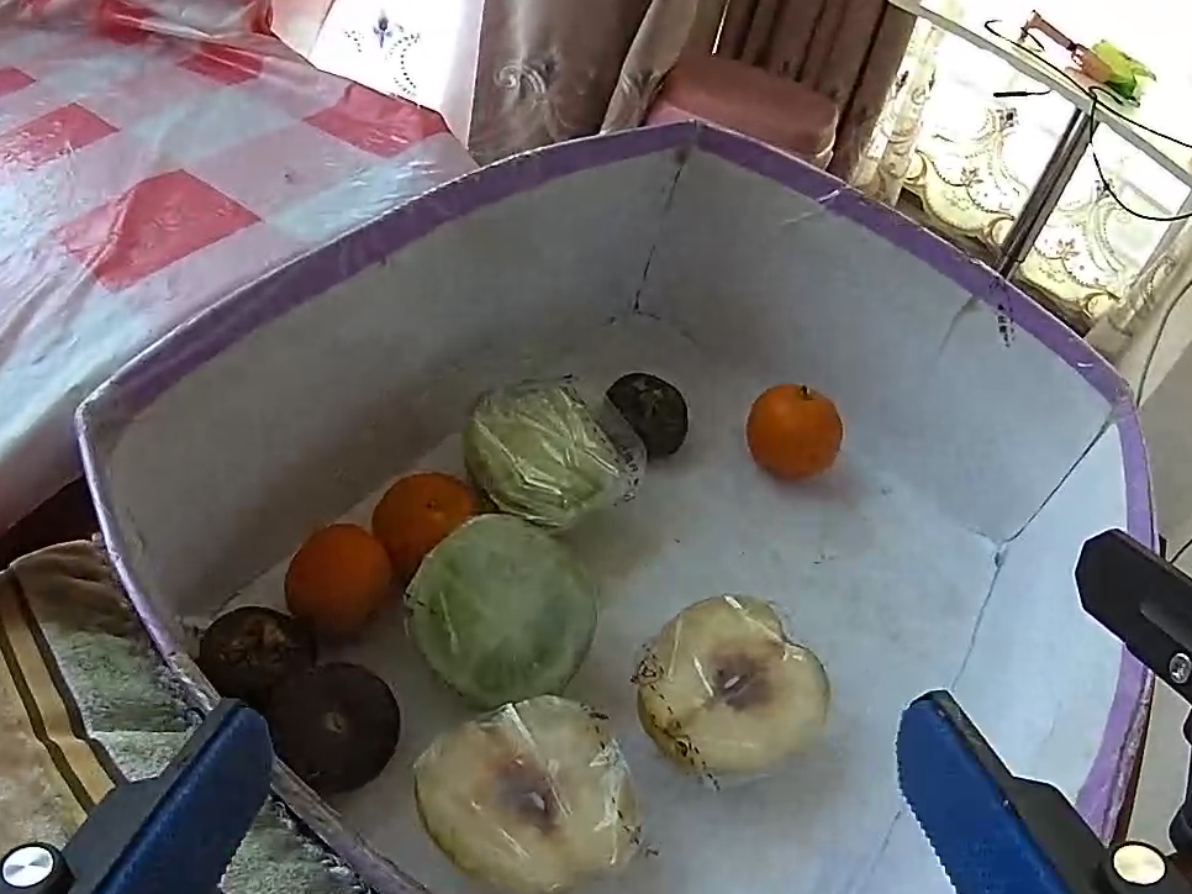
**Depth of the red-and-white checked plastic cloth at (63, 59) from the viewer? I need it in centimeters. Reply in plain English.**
Maybe 29.2 centimeters.

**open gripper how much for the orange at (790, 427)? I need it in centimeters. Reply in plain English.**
I'd estimate 4.4 centimeters.

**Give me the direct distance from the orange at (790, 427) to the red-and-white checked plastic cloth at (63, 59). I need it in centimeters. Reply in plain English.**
That's roughly 43.1 centimeters.

